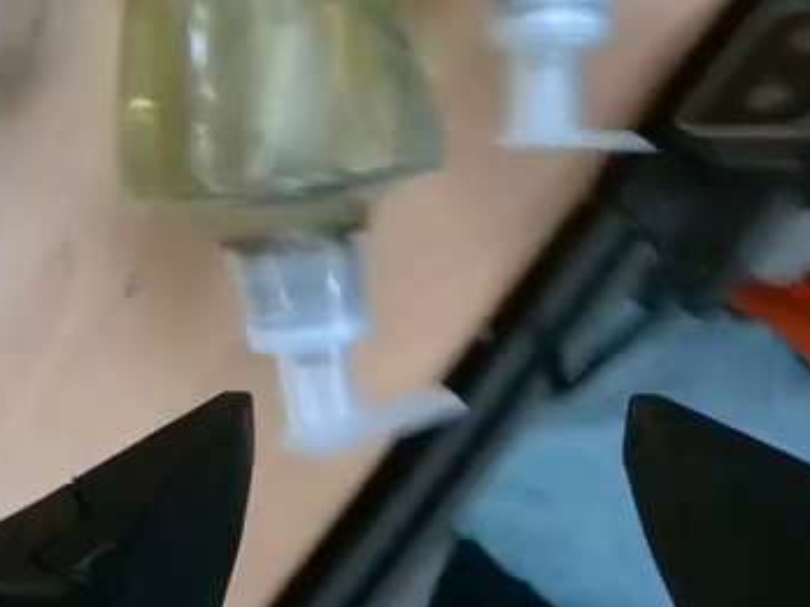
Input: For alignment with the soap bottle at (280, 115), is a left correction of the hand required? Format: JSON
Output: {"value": true}
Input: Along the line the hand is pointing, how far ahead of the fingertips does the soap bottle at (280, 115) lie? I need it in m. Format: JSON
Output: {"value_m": 0.037}
